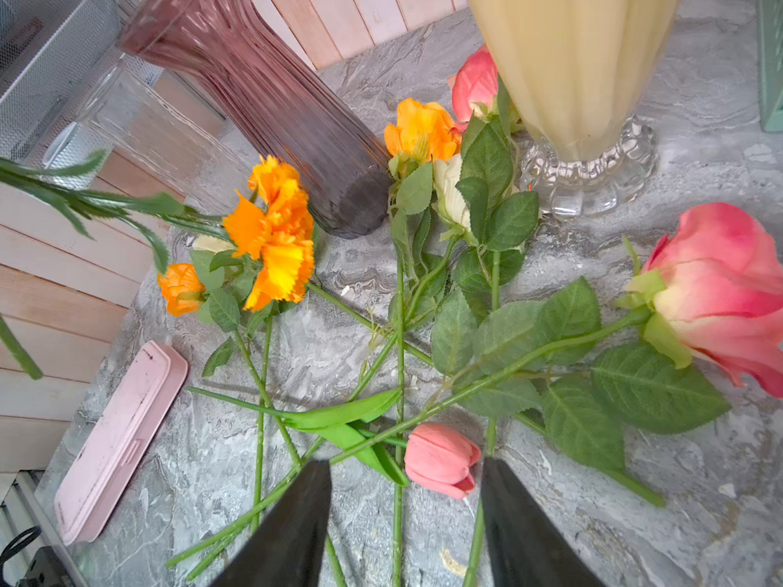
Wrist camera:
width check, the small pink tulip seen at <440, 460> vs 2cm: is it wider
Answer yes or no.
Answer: Yes
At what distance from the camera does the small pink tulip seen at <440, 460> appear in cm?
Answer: About 19.8cm
